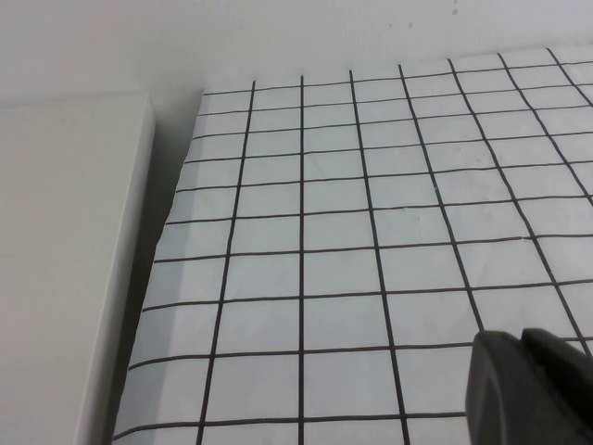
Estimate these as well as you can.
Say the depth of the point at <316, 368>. About 0.304 metres from the camera.
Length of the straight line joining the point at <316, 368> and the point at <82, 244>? That's roughly 0.204 metres.
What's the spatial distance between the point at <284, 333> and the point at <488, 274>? Around 0.130 metres.
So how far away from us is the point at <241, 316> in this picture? It's about 0.338 metres away.
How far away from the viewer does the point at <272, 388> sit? About 0.296 metres from the camera.
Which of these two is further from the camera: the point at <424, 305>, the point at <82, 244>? My answer is the point at <82, 244>.
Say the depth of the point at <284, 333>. The camera is 0.325 metres from the point at <284, 333>.
